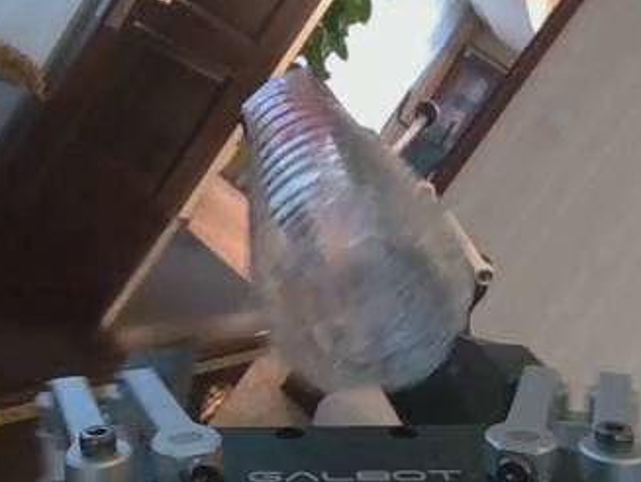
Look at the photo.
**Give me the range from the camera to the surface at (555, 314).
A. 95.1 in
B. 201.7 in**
A.

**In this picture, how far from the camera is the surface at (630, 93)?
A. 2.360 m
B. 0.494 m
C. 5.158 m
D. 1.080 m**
A.

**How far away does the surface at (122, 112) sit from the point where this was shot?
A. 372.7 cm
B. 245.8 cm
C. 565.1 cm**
B.

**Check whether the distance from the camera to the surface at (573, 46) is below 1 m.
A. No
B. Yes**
A.

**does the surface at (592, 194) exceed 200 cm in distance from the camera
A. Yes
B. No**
A.

